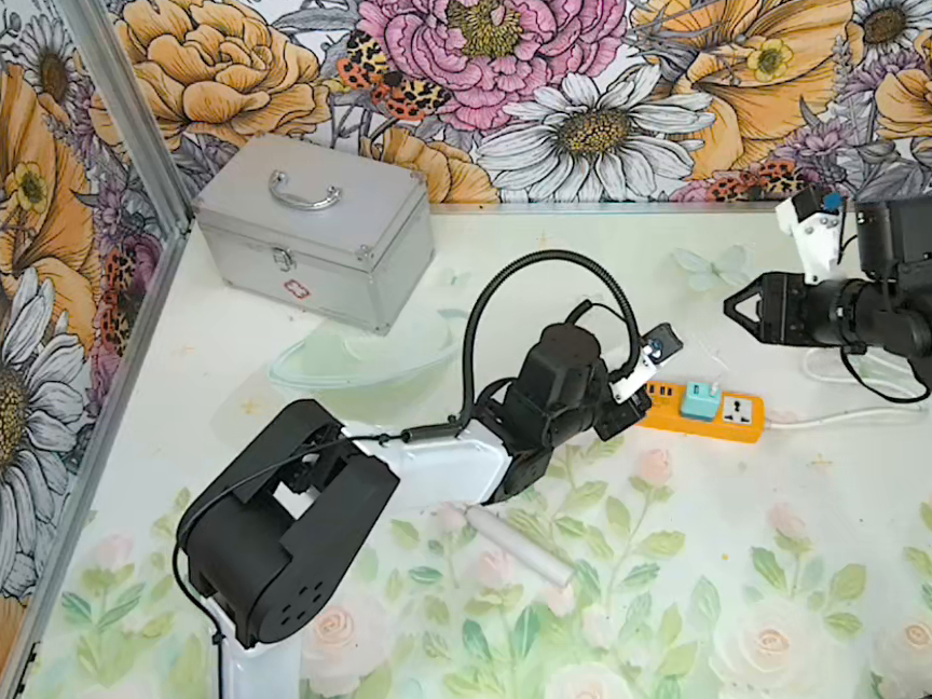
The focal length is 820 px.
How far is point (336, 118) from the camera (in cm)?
115.2
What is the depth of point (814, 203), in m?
0.743
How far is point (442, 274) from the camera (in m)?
1.167
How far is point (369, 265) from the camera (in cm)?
98.9
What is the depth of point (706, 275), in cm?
118.3
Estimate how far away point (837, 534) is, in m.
0.939
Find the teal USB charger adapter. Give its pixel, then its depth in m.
(702, 405), 0.945 m
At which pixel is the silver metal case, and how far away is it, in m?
(347, 241), 0.993 m
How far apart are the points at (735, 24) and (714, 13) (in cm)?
3.2
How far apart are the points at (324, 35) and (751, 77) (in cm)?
56.2
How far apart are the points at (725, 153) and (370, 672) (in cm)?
82.5
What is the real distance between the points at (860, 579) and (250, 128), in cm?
95.9
